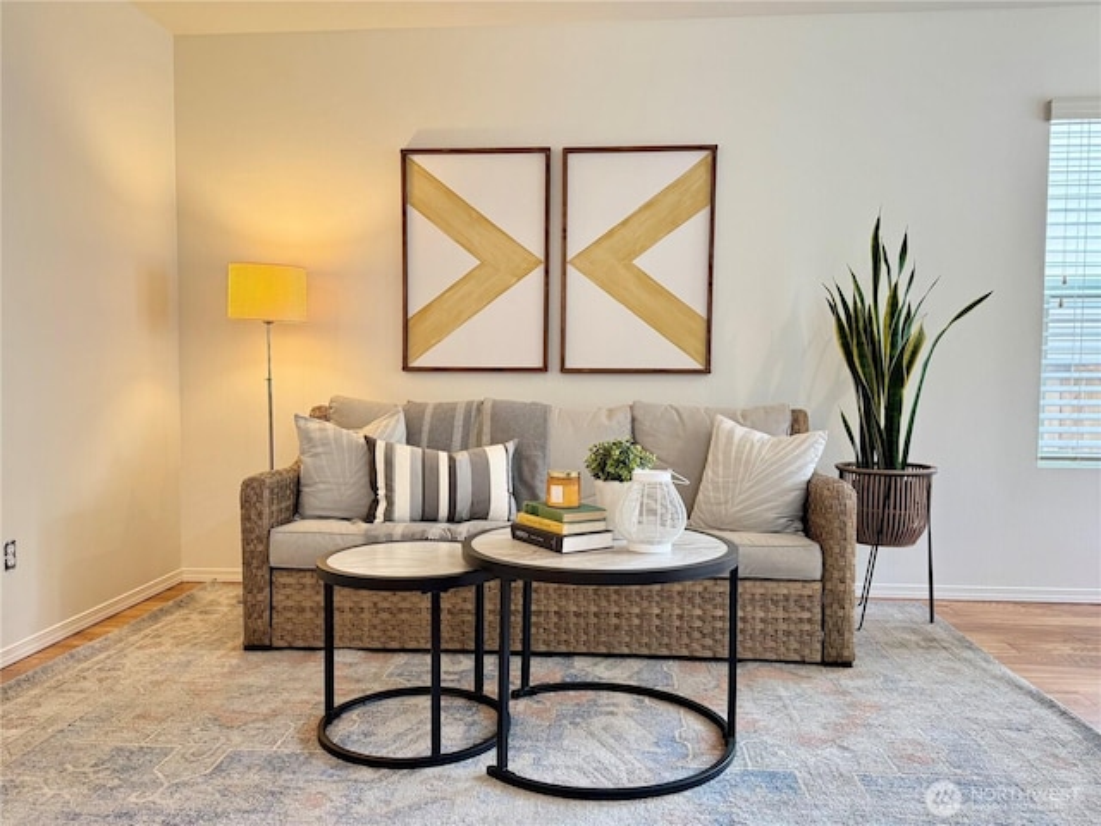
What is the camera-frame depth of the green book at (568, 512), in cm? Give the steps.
Opposite edges: (521, 510), (606, 514)
Real size across the view ≈ 21.7 cm
Size in the image = √((606 - 521)² + (514 - 510)²) = 85 px
Focal length ≈ 890 px
Depth = focal length × real size / size in the image = 890 × 21.7 / 85 = 227.2 cm
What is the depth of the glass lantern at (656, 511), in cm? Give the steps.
Opposite edges: (651, 469), (651, 553)
Real size across the view ≈ 21.3 cm
Size in the image = 553 - 469 = 84 px
Depth = focal length × real size / size in the image = 890 × 21.3 / 84 = 225.7 cm
